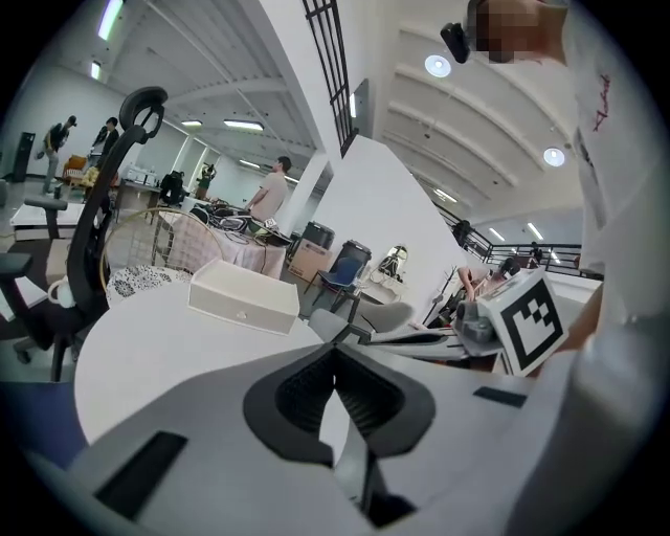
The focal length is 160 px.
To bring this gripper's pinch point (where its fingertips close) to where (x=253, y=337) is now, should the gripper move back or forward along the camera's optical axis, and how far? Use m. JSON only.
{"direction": "forward", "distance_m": 0.197}

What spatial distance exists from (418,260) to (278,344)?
374.5cm

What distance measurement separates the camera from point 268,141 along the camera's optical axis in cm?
330.3

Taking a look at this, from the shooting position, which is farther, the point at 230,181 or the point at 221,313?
the point at 230,181

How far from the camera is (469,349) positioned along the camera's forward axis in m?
0.103

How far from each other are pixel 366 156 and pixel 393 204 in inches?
54.48

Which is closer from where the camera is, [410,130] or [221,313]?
[221,313]

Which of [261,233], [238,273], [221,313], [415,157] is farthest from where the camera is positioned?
[415,157]

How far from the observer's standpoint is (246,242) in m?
0.949

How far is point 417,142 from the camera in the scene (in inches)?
187.02

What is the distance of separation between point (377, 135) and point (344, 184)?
11.804 ft

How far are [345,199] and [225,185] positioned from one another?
4105 mm

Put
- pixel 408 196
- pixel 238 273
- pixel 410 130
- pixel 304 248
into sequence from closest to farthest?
pixel 238 273, pixel 304 248, pixel 408 196, pixel 410 130

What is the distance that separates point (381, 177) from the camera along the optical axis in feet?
11.004

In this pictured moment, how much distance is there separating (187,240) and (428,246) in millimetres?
4091

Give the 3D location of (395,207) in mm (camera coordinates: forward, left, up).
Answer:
(3382, -1399, 1398)

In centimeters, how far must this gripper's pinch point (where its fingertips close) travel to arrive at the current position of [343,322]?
101.8

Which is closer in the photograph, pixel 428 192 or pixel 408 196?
pixel 408 196

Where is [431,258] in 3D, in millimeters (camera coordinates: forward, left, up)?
(3387, -2297, 244)

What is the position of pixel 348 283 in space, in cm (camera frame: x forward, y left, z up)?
(225.4, -19.7, -21.3)

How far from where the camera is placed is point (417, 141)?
470.6cm

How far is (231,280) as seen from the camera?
33.7 cm

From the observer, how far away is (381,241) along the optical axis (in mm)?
3482

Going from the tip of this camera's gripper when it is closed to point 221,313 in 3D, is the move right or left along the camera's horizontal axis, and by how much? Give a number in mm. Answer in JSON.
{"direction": "left", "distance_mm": 252}

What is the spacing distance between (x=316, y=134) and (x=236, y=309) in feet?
9.417

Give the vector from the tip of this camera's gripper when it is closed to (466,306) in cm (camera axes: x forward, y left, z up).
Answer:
(3.0, -13.5, 1.2)

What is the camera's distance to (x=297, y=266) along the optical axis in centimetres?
287.6
